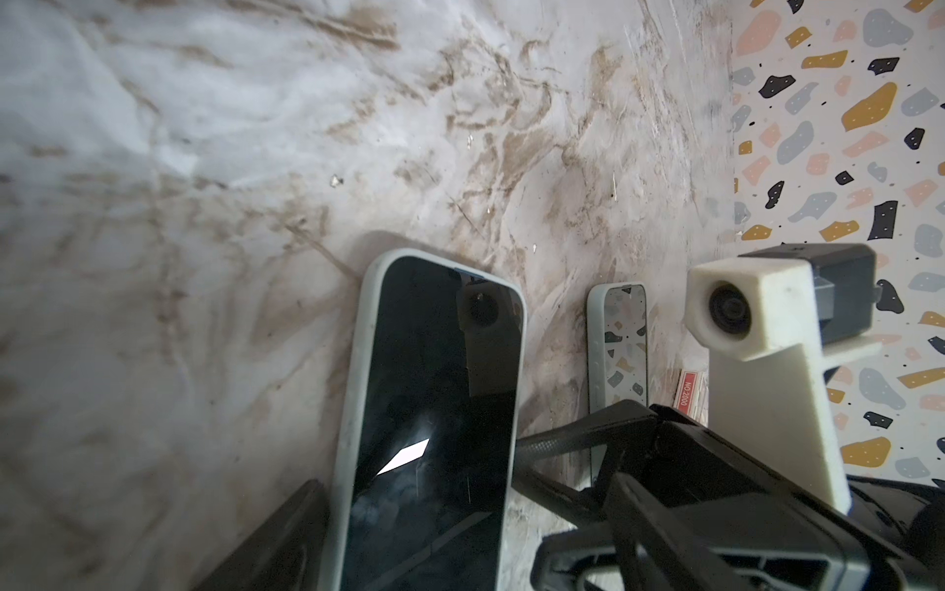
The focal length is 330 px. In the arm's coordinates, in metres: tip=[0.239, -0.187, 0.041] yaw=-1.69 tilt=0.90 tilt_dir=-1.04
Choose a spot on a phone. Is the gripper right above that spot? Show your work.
Phone: pixel (431, 405)
Where the gripper would land: (423, 471)
Error right in the picture ≈ 0.003 m
Error up in the picture ≈ 0.020 m
Picture right, in the arm's axes = (cos(yaw), sin(yaw)) = (cos(-1.69), sin(-1.69)) = (-0.119, -0.993)
Picture up, in the arm's axes = (-sin(yaw), cos(yaw)) = (0.993, -0.119)
Move = error right * picture right + error up * picture up = 0.003 * (-0.119, -0.993) + 0.020 * (0.993, -0.119) = (0.020, -0.005) m
New position = tip + move = (0.239, -0.187) + (0.020, -0.005) = (0.259, -0.192) m
Distance to move = sqrt(0.020^2 + (-0.005)^2) = 0.021 m
Lined up (within 0.02 m)? 0.021 >= 0.02, so no
